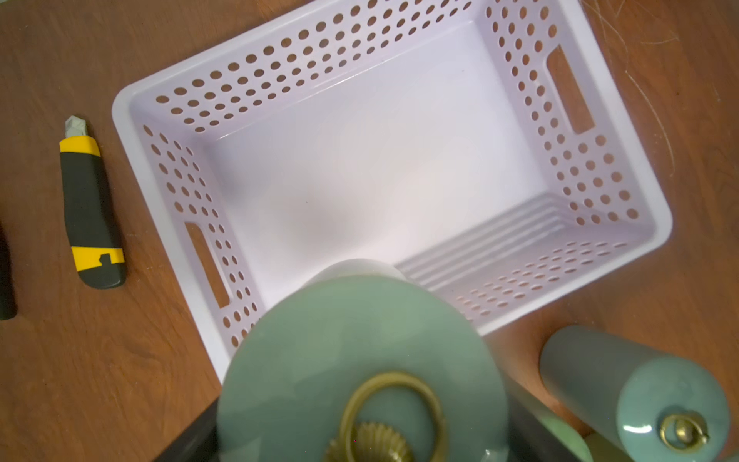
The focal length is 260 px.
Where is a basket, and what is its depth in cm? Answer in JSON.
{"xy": [375, 130], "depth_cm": 26.6}
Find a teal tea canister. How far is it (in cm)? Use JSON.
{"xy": [647, 398], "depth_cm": 17.8}
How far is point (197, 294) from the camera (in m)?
0.18
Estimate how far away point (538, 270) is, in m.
0.22
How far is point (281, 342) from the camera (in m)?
0.07
